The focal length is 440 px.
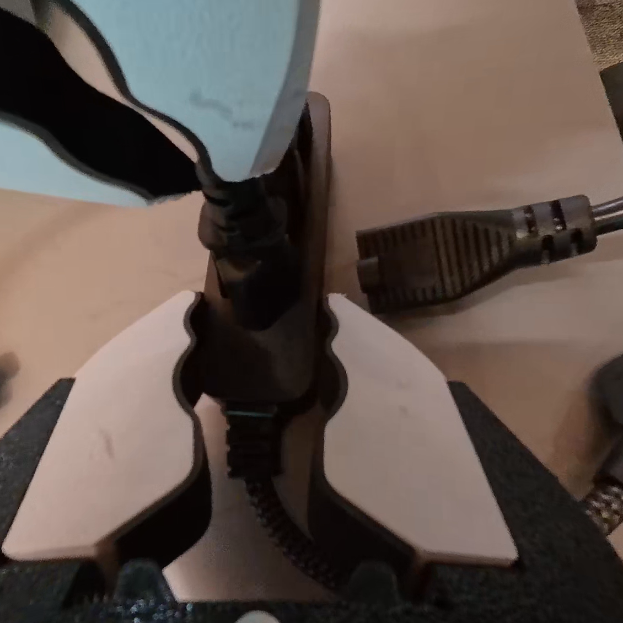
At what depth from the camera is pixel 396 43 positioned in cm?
21.2

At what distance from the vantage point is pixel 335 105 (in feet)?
0.66

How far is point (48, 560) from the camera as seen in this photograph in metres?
0.06

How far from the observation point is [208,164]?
7.3cm

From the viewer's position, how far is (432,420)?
85 mm

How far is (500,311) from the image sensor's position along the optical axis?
163 mm

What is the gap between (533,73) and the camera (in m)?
0.20

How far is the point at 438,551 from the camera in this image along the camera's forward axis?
6.3cm

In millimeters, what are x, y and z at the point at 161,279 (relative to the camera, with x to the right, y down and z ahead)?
(-62, -13, 174)

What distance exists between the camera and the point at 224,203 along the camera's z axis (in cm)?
9.7

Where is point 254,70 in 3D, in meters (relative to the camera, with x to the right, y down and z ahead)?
(-0.007, -0.028, 0.054)
